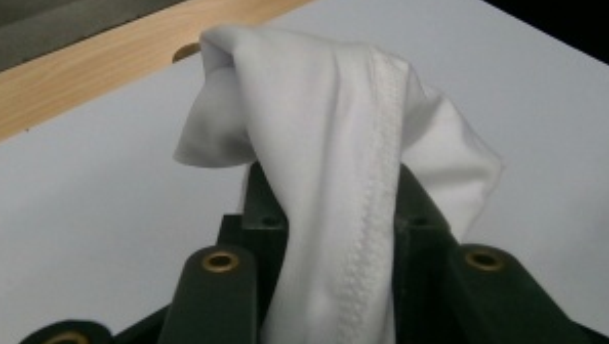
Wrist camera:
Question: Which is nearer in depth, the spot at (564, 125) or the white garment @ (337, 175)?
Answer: The white garment @ (337, 175) is nearer.

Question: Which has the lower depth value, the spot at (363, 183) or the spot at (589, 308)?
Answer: It's the spot at (363, 183).

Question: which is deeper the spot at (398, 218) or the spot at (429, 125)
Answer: The spot at (429, 125) is further away.

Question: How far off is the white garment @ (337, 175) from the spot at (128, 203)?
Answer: It's about 198 mm.

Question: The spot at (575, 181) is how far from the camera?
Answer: 302 mm from the camera.

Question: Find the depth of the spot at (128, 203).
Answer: The camera is 253 mm from the spot at (128, 203).

